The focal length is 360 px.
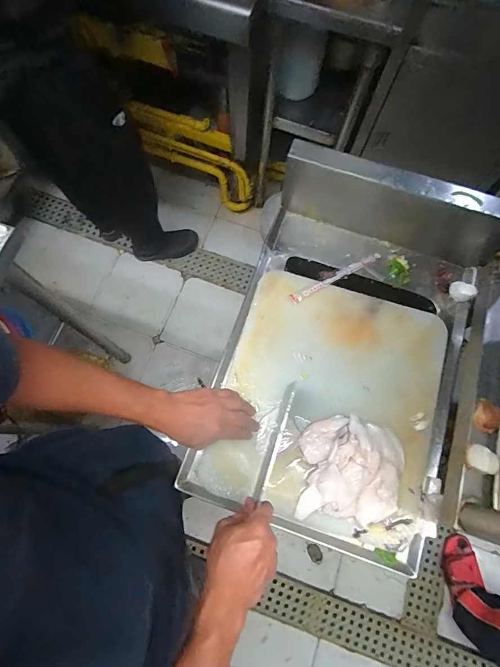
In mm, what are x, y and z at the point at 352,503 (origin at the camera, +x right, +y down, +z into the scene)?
(156, 258, 547)

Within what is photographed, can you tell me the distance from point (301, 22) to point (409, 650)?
180.9cm

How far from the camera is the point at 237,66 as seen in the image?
101.7 centimetres

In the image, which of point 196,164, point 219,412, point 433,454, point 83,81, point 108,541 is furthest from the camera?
point 196,164

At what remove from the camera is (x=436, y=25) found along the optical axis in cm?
91.7

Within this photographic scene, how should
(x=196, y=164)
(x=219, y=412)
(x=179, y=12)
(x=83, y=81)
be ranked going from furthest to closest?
(x=196, y=164) > (x=83, y=81) > (x=179, y=12) > (x=219, y=412)

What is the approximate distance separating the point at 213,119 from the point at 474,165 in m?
0.879

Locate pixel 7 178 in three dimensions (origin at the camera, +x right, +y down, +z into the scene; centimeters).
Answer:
(-86.0, -55.0, 128.0)

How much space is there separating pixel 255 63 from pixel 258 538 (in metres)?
1.135

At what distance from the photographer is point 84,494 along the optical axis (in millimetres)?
400

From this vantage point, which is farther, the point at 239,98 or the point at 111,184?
the point at 111,184

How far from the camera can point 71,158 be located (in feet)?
4.367

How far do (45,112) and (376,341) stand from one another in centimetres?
124.9

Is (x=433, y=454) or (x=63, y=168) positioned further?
(x=63, y=168)

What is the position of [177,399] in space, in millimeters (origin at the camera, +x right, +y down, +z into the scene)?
(-104, 94, 514)

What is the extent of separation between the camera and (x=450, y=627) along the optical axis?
1.147 meters

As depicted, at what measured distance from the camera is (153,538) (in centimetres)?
47.0

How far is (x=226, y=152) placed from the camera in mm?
1288

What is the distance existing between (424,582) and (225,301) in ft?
3.936

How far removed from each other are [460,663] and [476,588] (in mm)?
251

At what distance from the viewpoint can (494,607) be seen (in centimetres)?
104.1

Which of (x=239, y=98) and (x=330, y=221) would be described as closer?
(x=330, y=221)

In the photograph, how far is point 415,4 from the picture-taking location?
0.866 meters
